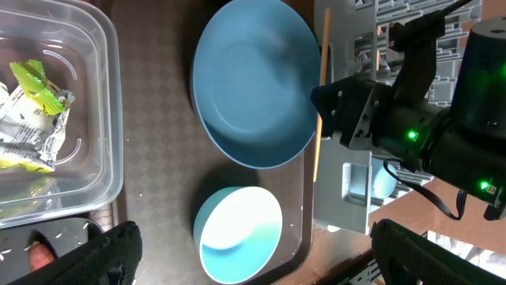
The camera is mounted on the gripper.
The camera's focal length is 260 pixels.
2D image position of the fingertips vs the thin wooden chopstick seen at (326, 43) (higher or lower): lower
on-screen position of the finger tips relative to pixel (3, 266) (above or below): above
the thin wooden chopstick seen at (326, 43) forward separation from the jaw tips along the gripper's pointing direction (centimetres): 29.8
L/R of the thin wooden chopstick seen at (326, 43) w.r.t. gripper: right
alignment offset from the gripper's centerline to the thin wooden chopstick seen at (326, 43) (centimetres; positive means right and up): [9.6, 4.1]
